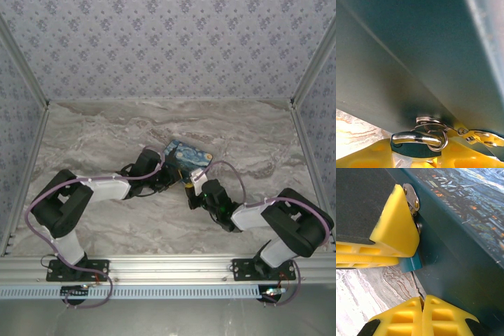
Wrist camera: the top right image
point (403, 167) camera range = 188 mm
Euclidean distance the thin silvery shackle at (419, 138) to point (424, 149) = 13 mm
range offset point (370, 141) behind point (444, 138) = 67 mm
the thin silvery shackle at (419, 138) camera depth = 75 mm
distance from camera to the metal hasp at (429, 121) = 81 mm
